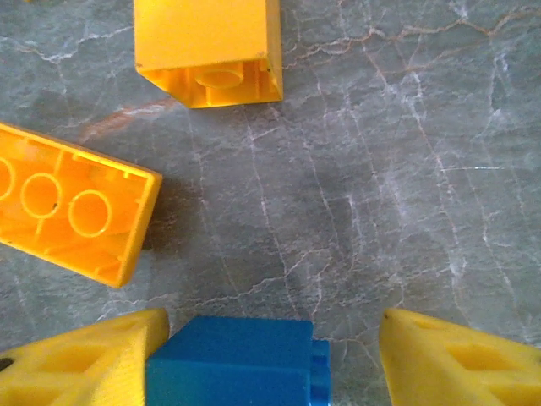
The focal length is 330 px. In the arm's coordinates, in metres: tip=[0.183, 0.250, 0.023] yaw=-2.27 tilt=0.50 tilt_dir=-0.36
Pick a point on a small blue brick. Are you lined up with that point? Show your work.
Small blue brick: pixel (222, 361)
Spot straight below the gripper: (275, 324)
Gap right in the image ≈ -0.009 m
Gap up in the image ≈ -0.003 m
Image right, in the arm's axes = (cos(yaw), sin(yaw)) = (cos(-2.27), sin(-2.27)) = (-0.644, -0.765)
Image up, in the arm's axes = (-sin(yaw), cos(yaw)) = (0.765, -0.644)
Move = gap right × image right + gap up × image up = -0.009 × (-0.644, -0.765) + (-0.003) × (0.765, -0.644) = (0.004, 0.009) m
Target = tip + move = (0.183, 0.250) + (0.004, 0.009) = (0.187, 0.259) m
Length of the move = √(0.004² + 0.009²) = 0.010 m
Lined up (within 0.02 m)? 0.010 < 0.02, so yes
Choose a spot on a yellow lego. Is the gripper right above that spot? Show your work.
Yellow lego: pixel (76, 205)
Spot straight below the gripper: (275, 324)
Gap right in the image ≈ -0.053 m
Gap up in the image ≈ 0.034 m
Image right, in the arm's axes = (cos(yaw), sin(yaw)) = (cos(-2.27), sin(-2.27)) = (-0.644, -0.765)
Image up, in the arm's axes = (-sin(yaw), cos(yaw)) = (0.765, -0.644)
Move = gap right × image right + gap up × image up = -0.053 × (-0.644, -0.765) + 0.034 × (0.765, -0.644) = (0.060, 0.019) m
Target = tip + move = (0.183, 0.250) + (0.060, 0.019) = (0.243, 0.269) m
Length of the move = √(0.060² + 0.019²) = 0.063 m
Lined up (within 0.02 m)? 0.063 ≥ 0.02, so no
